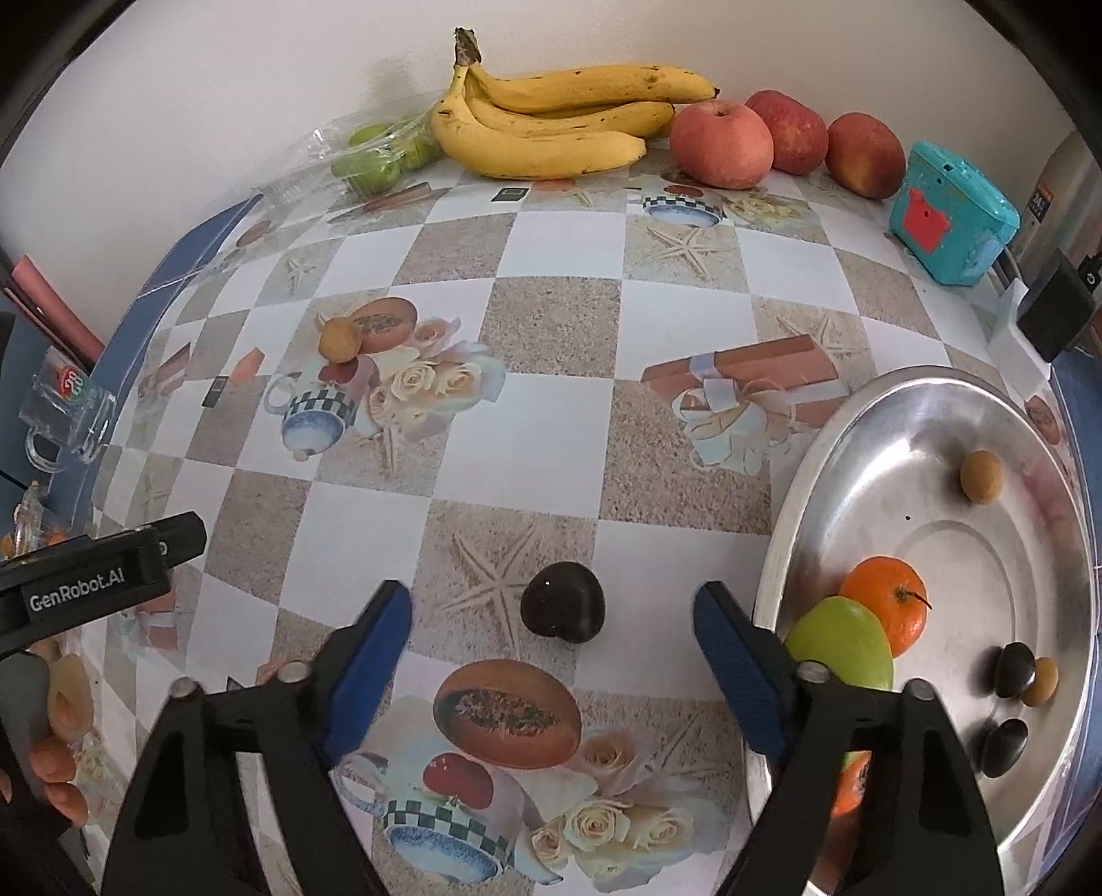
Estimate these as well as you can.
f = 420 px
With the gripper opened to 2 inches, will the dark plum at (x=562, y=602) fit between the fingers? yes
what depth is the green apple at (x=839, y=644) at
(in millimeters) Its depth is about 85 millimeters.
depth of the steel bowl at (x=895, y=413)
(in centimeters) 12.6 centimeters, roughly.
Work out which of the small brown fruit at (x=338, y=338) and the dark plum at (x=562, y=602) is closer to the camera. the dark plum
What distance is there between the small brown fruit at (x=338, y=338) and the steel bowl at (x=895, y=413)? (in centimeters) ~25.7 centimeters
